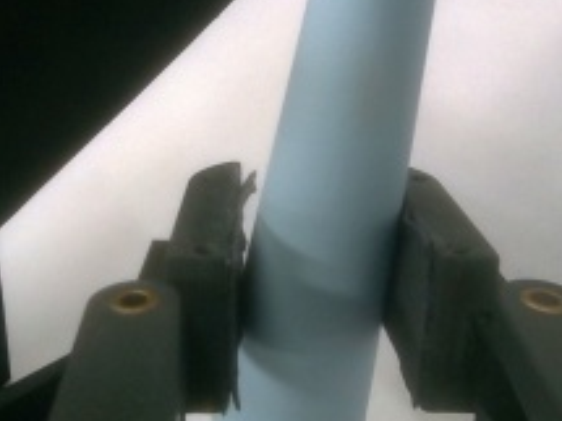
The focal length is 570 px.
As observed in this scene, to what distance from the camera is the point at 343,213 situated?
0.079 meters

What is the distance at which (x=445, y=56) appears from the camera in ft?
0.772

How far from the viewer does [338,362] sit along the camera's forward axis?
0.281ft

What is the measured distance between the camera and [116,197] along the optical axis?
34.1 centimetres

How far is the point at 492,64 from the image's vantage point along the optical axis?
21.5 cm

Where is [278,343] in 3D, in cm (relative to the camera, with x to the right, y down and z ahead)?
(-0.1, 1.9, 8.5)

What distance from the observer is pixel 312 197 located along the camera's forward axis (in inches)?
3.15

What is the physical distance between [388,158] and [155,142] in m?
0.292

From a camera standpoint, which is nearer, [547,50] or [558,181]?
[558,181]

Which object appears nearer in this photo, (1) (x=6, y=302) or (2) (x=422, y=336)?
(2) (x=422, y=336)

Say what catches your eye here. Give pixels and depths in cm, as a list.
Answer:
- brush handle [333, 236]: 8.0 cm

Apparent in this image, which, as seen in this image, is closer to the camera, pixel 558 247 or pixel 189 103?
pixel 558 247

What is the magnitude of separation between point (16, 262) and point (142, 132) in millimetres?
119

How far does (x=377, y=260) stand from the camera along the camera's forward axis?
8.3 cm

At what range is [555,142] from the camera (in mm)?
176

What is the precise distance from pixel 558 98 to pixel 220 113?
0.615 ft

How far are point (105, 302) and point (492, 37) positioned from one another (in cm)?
20.4

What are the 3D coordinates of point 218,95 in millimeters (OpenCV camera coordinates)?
(-39, -71, 343)
